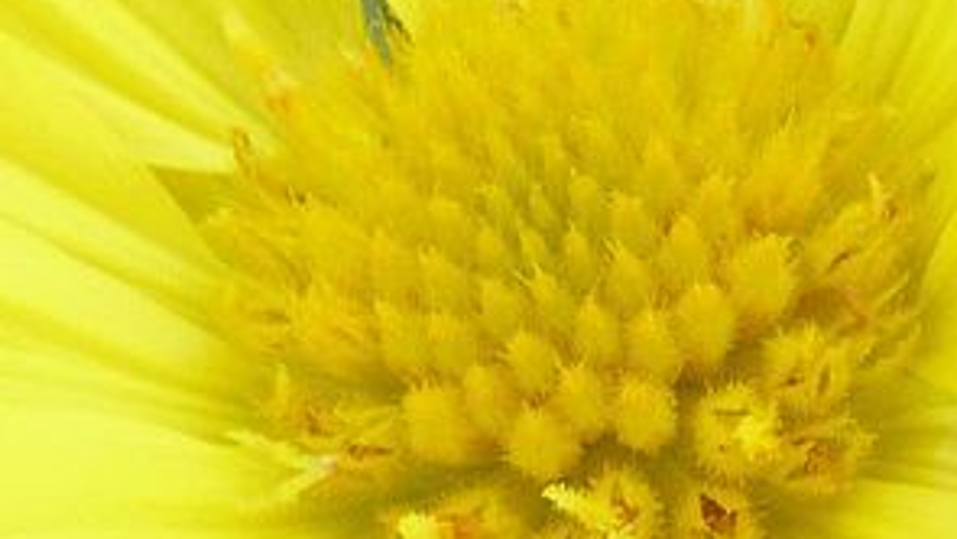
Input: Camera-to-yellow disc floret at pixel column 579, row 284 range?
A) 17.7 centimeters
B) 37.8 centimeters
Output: A
